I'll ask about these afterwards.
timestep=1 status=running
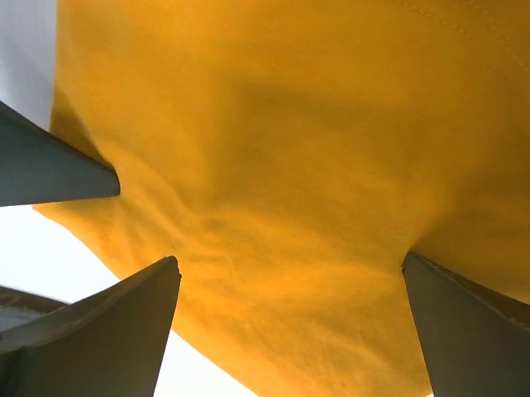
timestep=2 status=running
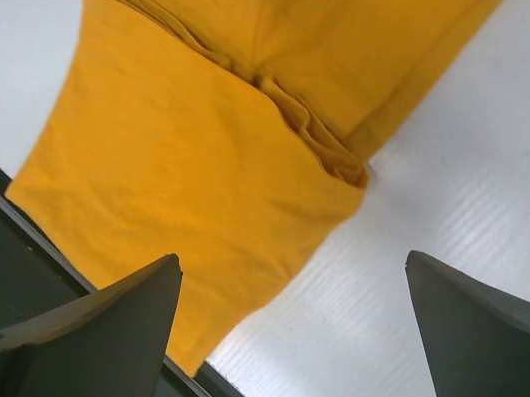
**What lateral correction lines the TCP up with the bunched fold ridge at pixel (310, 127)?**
right 0.4 in

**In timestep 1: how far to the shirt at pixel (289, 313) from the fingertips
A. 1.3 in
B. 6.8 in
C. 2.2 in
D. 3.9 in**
C

